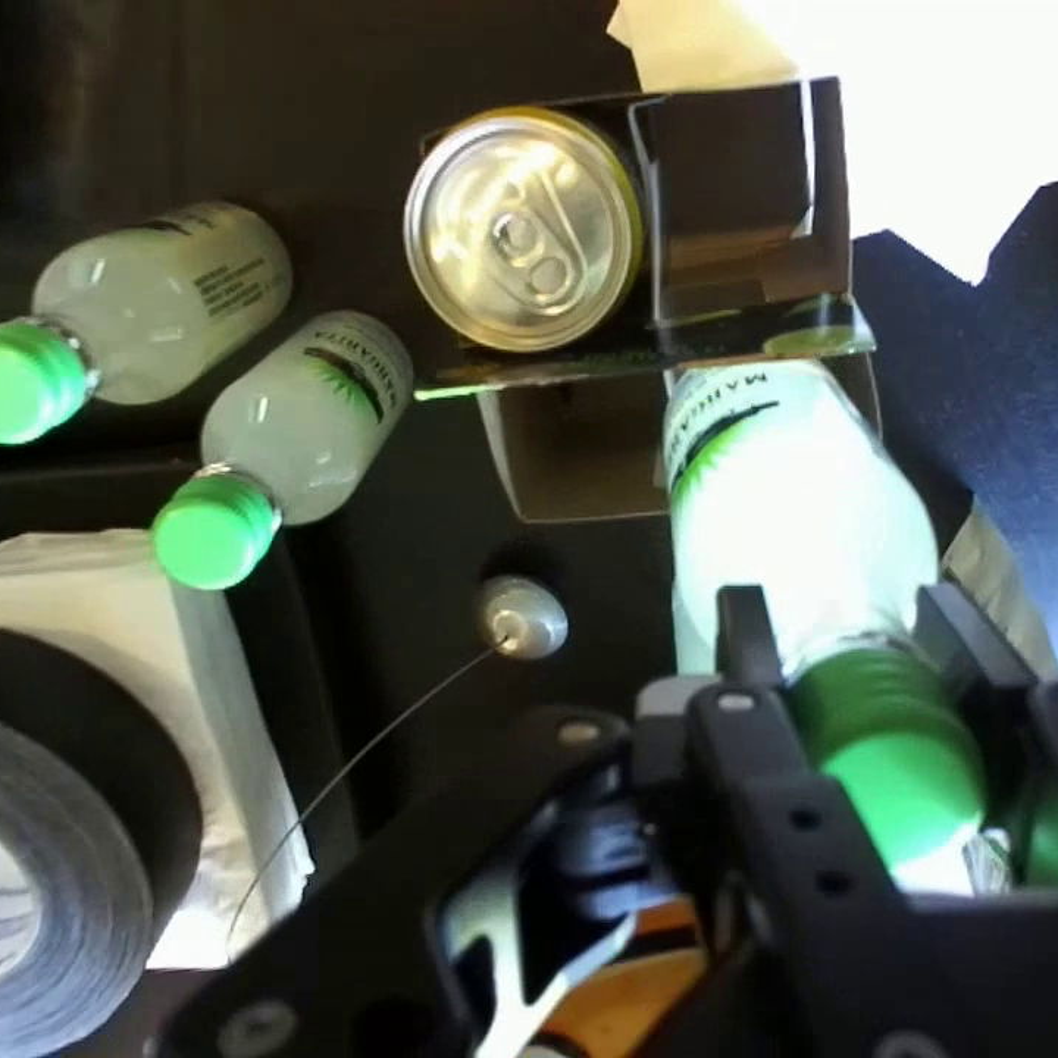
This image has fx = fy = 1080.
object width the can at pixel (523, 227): 2.2 inches
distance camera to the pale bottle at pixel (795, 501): 7.6 inches
